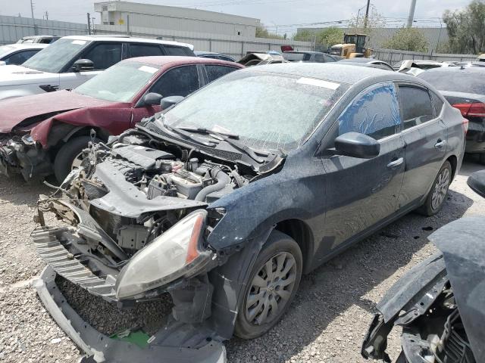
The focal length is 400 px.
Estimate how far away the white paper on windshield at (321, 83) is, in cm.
336.9
